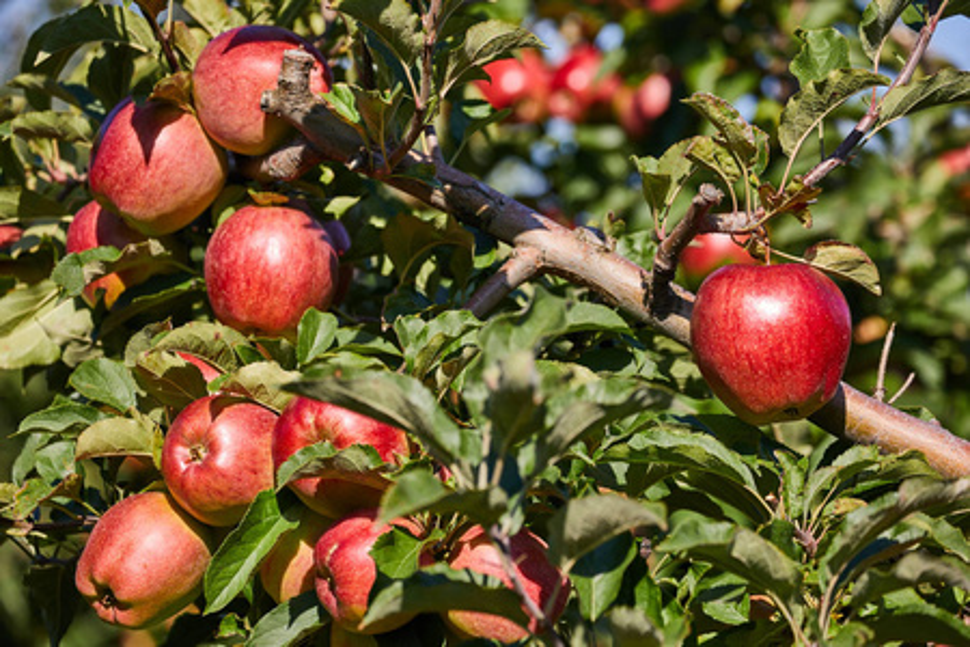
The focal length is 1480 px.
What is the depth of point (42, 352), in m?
0.974
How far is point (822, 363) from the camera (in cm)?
77.4
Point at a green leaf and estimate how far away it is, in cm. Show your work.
Location: (399, 410)
Endpoints: (294, 382), (479, 447)
Apparent size = √((479 − 294)² + (447 − 382)²) = 196 px
True size ≈ 8.1 cm
Distance = focal length × true size ÷ apparent size = 1480 × 8.1 ÷ 196 = 61.2 cm
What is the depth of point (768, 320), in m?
0.769
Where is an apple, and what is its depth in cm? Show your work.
Location: (770, 339)
Endpoints: (716, 270), (820, 406)
Apparent size = √((820 − 716)² + (406 − 270)²) = 171 px
True size ≈ 8.9 cm
Distance = focal length × true size ÷ apparent size = 1480 × 8.9 ÷ 171 = 77.0 cm
